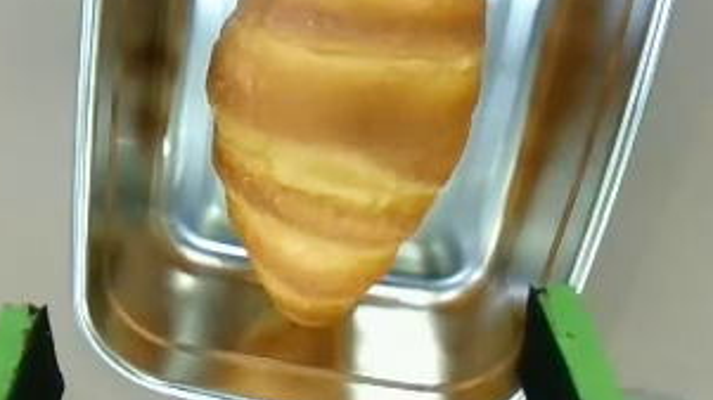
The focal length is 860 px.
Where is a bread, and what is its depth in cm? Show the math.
Position in the image: (351, 43)
Edges: (237, 4), (472, 116)
Size in pixels = √((472 − 237)² + (116 − 4)²) = 260 px
Physical size ≈ 6.4 cm
Depth = focal length × physical size / size in pixels = 860 × 6.4 / 260 = 21.2 cm
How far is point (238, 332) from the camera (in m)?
0.244
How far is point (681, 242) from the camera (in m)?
0.251
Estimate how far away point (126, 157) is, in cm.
23.4
